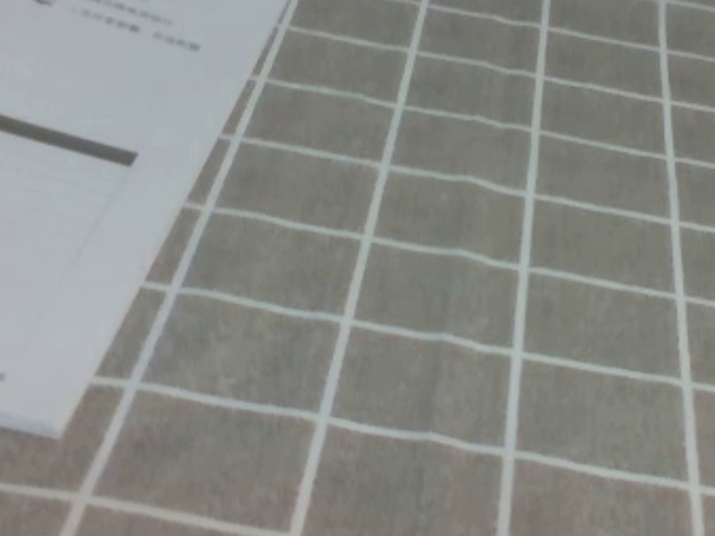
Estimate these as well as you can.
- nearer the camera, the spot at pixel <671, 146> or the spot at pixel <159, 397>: the spot at pixel <159, 397>
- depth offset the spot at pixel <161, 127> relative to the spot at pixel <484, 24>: -0.09 metres
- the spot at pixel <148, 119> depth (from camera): 0.42 metres
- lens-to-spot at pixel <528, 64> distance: 0.48 metres
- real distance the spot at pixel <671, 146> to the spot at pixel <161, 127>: 0.18 metres
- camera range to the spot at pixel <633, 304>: 0.38 metres
